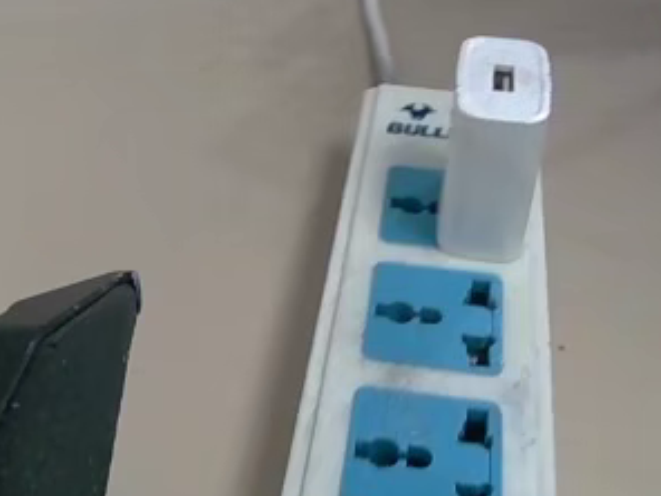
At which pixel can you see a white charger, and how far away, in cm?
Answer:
[496, 148], 21 cm
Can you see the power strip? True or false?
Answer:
true
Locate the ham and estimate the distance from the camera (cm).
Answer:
can't see any ham
